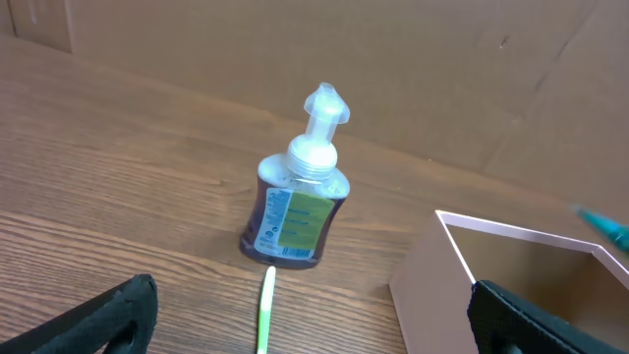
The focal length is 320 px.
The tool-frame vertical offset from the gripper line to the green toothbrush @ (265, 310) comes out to 13.8 cm down.
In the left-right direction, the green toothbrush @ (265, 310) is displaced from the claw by 4.0 cm to the left.
